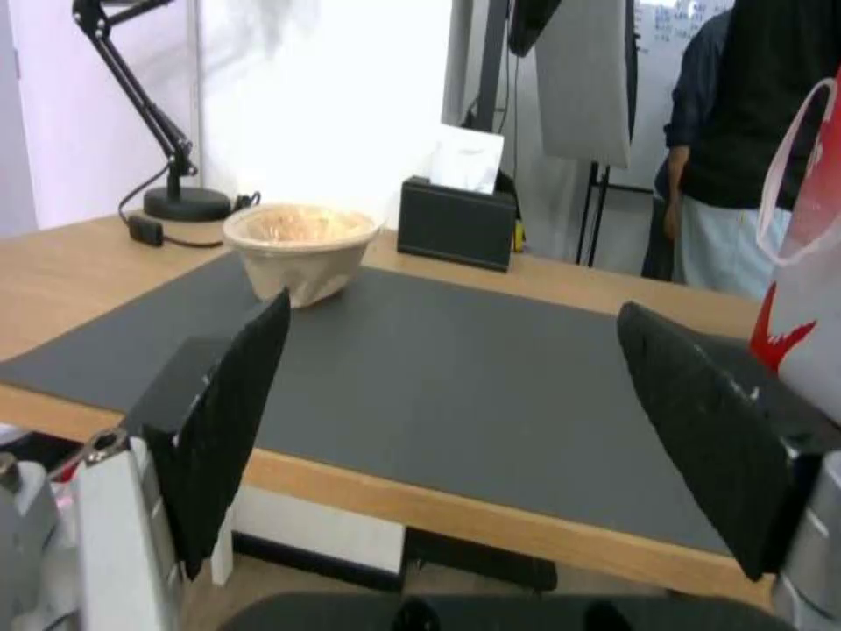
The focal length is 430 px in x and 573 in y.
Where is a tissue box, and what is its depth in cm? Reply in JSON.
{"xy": [451, 224], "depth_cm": 73.1}
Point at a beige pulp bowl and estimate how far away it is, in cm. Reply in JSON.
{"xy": [302, 248], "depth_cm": 42.9}
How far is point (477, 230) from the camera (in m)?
0.726
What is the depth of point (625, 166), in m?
1.771
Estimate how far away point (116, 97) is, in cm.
89.8
